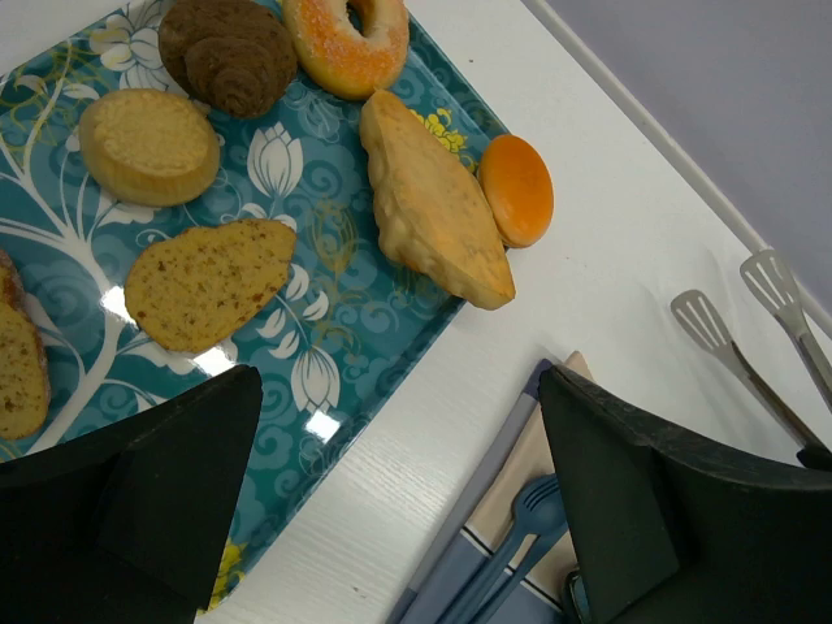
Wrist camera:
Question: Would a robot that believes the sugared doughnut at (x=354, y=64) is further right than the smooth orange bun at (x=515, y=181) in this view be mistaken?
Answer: yes

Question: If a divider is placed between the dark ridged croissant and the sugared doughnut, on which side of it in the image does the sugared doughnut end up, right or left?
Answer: right

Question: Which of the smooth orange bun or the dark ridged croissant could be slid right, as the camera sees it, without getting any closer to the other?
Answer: the smooth orange bun

